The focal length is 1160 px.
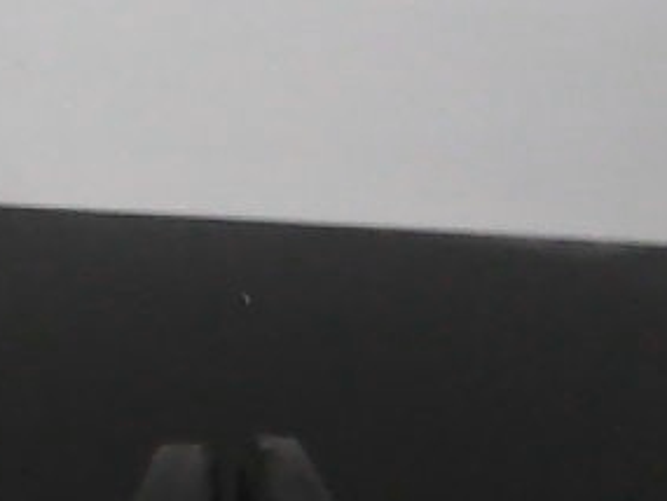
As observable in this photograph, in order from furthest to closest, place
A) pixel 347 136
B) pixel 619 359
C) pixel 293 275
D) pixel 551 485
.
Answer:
1. pixel 347 136
2. pixel 293 275
3. pixel 619 359
4. pixel 551 485

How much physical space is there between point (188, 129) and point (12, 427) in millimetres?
304

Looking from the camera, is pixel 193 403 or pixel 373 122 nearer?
pixel 193 403

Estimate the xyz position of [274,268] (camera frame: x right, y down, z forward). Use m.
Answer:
(-0.041, 0.012, 0.808)

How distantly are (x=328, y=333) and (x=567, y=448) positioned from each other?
0.165 metres

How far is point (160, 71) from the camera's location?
82.9 cm

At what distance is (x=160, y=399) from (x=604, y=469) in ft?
0.792

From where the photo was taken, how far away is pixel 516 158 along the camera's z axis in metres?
0.858

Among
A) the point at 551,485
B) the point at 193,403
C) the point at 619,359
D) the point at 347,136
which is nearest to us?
the point at 551,485

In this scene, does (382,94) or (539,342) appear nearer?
(539,342)

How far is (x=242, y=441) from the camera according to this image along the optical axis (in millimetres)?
619

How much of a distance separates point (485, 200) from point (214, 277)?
8.62 inches

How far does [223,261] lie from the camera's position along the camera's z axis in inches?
31.93

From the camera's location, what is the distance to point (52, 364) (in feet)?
2.217

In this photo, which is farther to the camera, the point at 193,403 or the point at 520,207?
the point at 520,207

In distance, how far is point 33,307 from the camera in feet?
2.416

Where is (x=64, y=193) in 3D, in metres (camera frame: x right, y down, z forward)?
(-0.206, -0.044, 0.877)

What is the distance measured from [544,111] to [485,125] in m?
0.041

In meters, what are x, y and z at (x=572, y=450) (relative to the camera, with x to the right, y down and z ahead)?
(0.127, 0.107, 0.637)

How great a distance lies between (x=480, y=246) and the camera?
33.91 inches

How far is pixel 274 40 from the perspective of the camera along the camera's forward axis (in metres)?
0.817

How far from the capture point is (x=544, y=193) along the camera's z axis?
0.871 meters

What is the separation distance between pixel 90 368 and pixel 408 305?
0.713 ft
